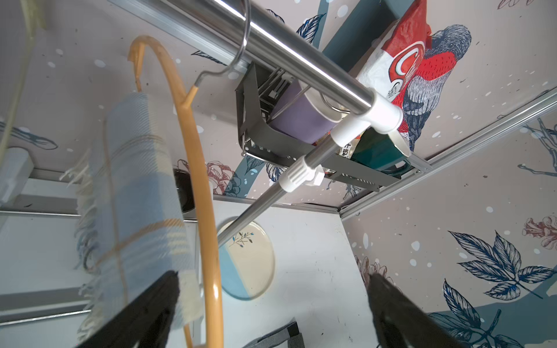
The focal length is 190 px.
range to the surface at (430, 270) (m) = 0.71
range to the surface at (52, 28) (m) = 0.27
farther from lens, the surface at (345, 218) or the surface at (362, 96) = surface at (345, 218)
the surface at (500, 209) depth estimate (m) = 0.60
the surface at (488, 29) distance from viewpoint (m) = 0.39
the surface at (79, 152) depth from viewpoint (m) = 0.42
